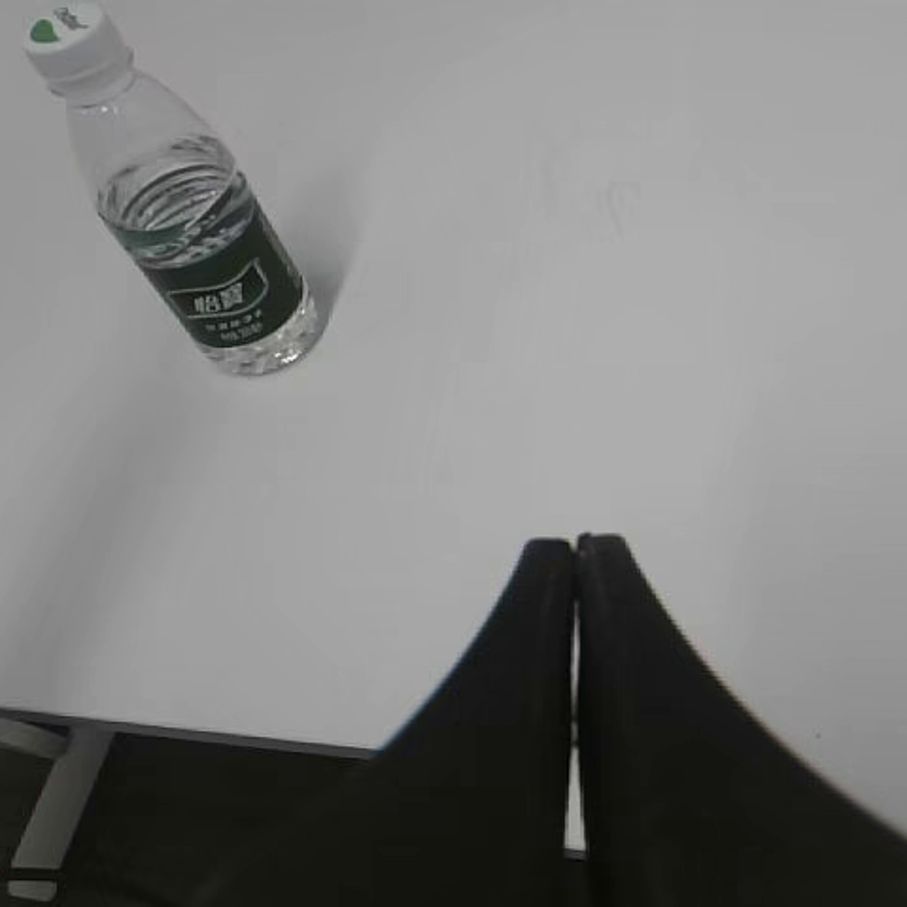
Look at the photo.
Prompt: What's the hand-relative offset to the white cap? A rough figure will do.
Response: 0.16 metres left, then 0.06 metres up, then 0.24 metres forward

Prompt: How far to the left or right of where the gripper is pointing is the bottle? A rough figure will do.
Response: 0.15 metres left

Prompt: Approach-axis distance from fingertips to the bottle, please. A rough figure will do.
Response: 0.26 metres

